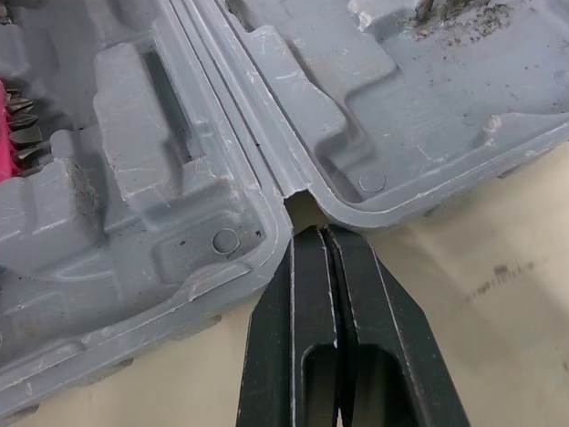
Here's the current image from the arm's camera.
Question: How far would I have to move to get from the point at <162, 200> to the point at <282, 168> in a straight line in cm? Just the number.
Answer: 3.7

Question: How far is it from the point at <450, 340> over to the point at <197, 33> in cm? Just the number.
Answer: 12.7

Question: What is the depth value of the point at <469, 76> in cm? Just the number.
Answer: 11.8

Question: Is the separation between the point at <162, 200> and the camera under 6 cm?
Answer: No.

